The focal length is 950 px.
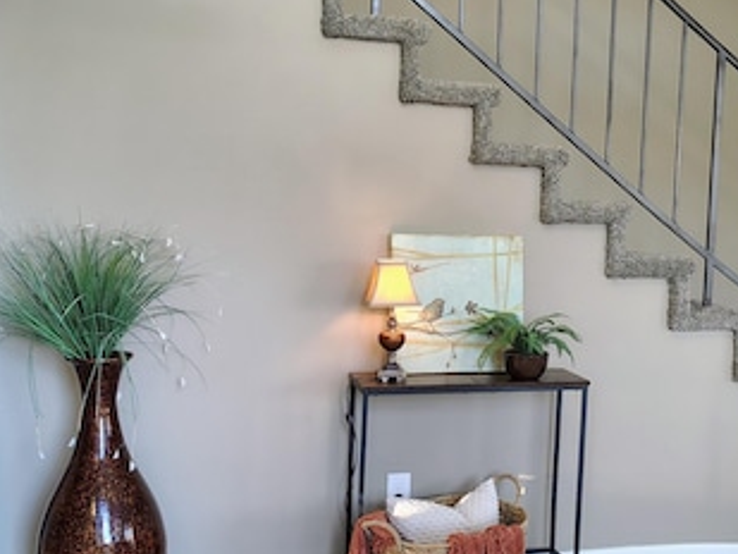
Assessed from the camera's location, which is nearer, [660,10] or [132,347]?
[132,347]

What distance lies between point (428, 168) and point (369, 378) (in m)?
0.75

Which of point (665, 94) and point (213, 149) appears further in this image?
point (665, 94)

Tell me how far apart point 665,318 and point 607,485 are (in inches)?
26.5

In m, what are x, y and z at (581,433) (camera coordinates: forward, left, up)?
(3.26, -0.75, -0.55)

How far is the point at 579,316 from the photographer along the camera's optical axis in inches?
136

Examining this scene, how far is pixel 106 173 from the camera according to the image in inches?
121

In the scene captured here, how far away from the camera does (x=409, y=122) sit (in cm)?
325

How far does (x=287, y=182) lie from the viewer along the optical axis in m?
3.18

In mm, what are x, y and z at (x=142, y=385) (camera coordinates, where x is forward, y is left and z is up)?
(3151, 730, -355)

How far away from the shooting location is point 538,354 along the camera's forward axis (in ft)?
10.5

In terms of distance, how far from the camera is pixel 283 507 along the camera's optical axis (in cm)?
327

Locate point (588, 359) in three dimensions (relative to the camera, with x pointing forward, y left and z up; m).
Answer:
(3.47, -0.82, -0.31)

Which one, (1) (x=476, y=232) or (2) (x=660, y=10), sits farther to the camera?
(2) (x=660, y=10)

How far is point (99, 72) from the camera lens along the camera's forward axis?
304 cm

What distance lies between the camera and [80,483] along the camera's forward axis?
2.83 metres

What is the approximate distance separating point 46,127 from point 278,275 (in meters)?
0.84

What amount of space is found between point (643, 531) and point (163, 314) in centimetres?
197

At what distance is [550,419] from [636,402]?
1.12 ft

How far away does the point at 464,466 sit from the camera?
344 centimetres

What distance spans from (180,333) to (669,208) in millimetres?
2617
